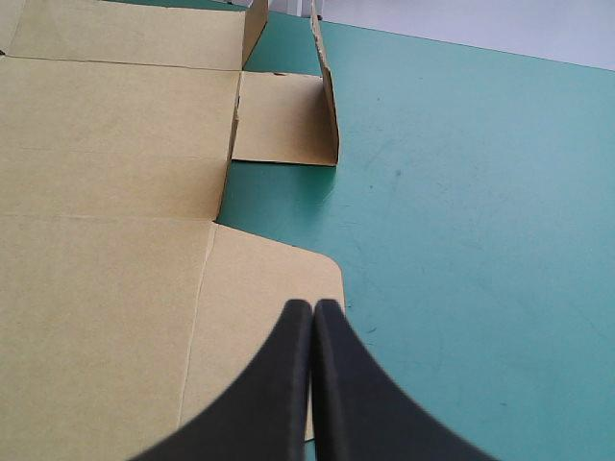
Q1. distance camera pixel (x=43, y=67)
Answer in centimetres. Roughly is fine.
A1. around 54cm

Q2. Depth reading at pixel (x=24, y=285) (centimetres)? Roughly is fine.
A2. around 31cm

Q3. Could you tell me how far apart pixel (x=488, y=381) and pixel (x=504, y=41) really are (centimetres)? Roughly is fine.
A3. around 57cm

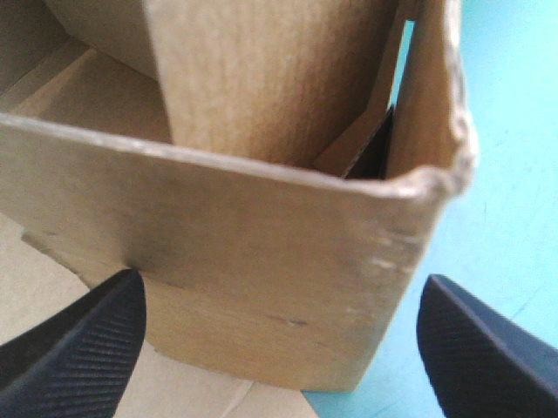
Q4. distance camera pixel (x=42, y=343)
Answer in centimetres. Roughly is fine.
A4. around 8cm

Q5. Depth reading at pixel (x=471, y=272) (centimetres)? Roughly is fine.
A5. around 22cm

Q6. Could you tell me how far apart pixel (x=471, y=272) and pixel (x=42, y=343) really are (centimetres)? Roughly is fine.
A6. around 20cm

